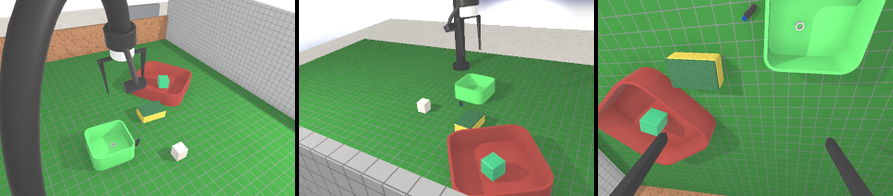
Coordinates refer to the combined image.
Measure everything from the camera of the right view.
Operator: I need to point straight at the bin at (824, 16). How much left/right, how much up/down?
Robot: 11.5 centimeters to the right and 6.7 centimeters up.
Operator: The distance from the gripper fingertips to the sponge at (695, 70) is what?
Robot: 21.6 centimeters.
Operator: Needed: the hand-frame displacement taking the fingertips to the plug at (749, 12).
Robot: 0.0 centimeters to the right, 7.2 centimeters up and 19.4 centimeters forward.
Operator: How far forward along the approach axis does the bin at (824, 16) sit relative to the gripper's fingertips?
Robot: 18.3 centimeters.
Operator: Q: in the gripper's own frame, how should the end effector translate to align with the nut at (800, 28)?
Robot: 8.1 centimeters to the right and 4.8 centimeters up.
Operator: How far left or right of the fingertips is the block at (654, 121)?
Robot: 23.4 centimeters to the left.
